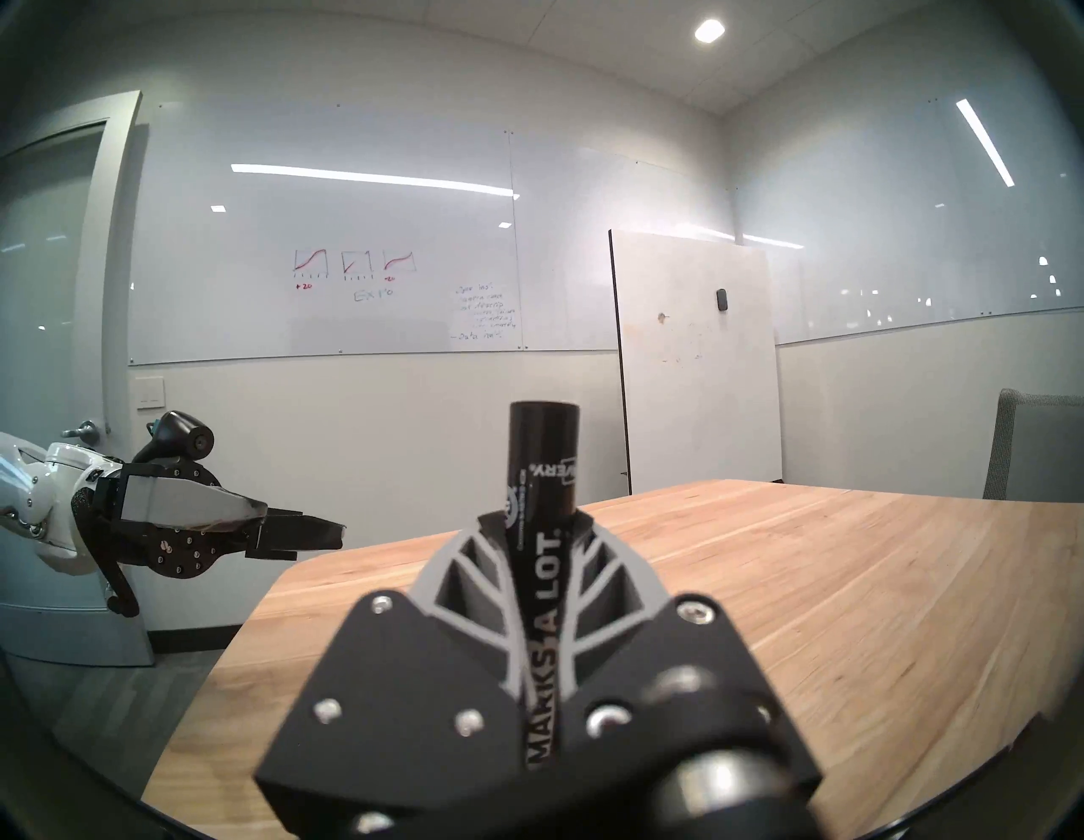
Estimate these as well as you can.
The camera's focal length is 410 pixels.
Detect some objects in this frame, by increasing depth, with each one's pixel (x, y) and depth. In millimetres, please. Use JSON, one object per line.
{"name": "white light switch", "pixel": [148, 392], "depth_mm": 1429}
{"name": "white board panel", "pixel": [261, 229], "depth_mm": 1622}
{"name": "white door", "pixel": [697, 351], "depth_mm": 2258}
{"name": "white board panel", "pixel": [571, 196], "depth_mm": 2272}

